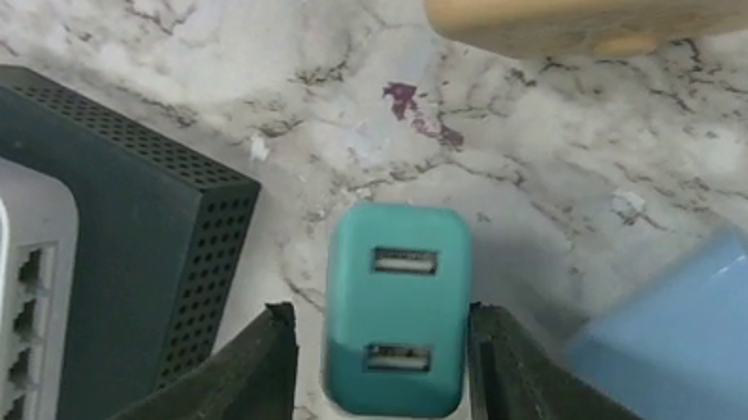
**How far to the side of the end effector does the teal plug lie? Report lengths in m.**
Estimate: 0.002 m to the right.

